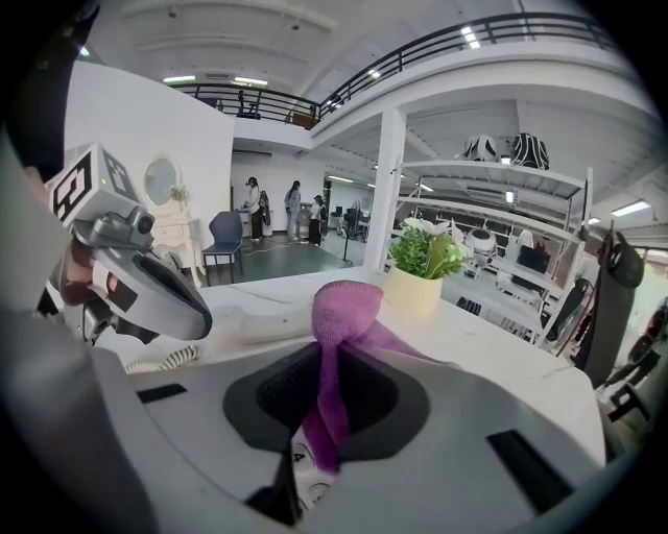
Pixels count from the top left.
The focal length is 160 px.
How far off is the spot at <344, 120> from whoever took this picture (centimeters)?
217.1 cm, roughly.
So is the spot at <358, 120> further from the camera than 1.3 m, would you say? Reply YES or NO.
YES
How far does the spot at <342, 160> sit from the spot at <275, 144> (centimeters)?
~206.0 cm
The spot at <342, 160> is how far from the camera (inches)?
167.4 in or so.
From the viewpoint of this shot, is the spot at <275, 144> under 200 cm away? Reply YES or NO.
NO
